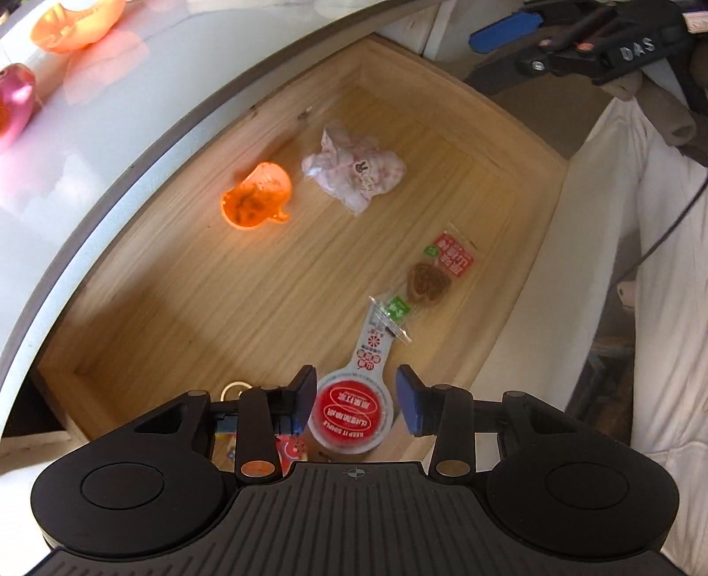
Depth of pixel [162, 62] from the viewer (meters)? 0.093 meters
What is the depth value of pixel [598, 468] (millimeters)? 50 millimeters
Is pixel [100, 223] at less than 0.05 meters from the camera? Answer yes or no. no
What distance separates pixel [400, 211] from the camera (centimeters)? 27.6 centimeters
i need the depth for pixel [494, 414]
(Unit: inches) 3.3 inches
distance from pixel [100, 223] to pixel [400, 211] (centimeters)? 23.5 centimeters
